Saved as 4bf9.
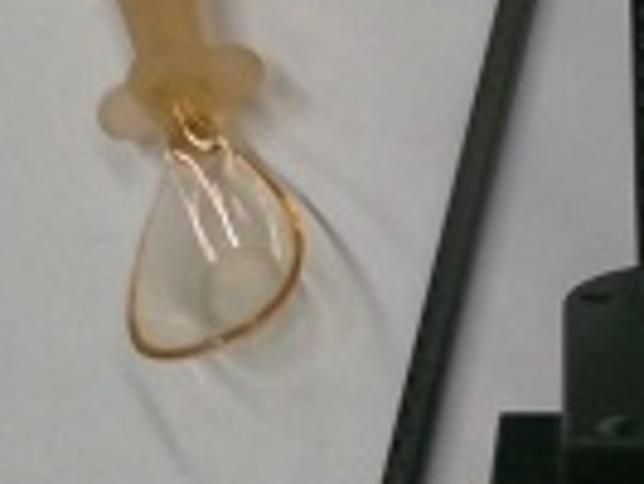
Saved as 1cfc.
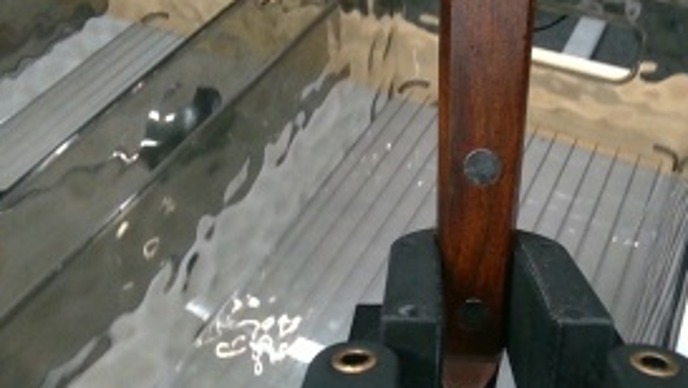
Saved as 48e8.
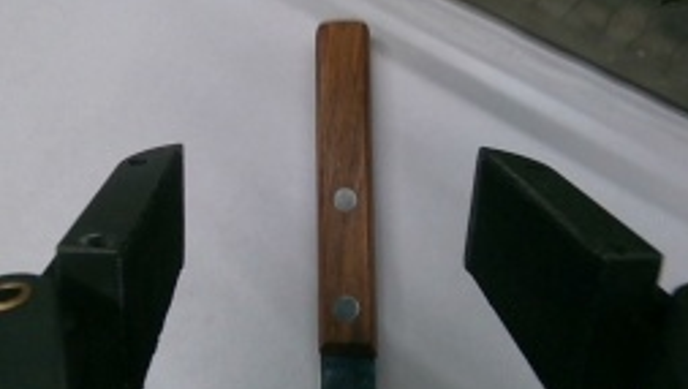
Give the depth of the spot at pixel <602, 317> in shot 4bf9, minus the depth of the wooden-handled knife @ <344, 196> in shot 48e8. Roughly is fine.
-0.06m
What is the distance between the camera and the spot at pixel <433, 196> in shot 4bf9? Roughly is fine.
0.16m
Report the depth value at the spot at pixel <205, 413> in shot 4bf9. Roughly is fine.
0.16m
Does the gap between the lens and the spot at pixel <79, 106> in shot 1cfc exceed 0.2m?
yes
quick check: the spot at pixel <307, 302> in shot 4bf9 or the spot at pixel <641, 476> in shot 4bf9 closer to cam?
the spot at pixel <641, 476> in shot 4bf9
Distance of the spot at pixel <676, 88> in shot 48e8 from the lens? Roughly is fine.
0.17m
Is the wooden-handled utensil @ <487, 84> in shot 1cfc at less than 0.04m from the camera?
no
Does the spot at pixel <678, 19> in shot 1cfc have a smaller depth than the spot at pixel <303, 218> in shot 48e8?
no
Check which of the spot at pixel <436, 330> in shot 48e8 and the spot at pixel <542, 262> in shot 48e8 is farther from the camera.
the spot at pixel <436, 330> in shot 48e8
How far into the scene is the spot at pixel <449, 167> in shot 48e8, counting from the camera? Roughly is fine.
0.17m
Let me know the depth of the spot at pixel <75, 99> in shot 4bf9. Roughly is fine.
0.19m
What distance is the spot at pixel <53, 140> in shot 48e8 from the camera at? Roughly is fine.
0.17m
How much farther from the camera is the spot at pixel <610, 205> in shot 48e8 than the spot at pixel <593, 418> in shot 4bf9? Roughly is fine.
0.09m
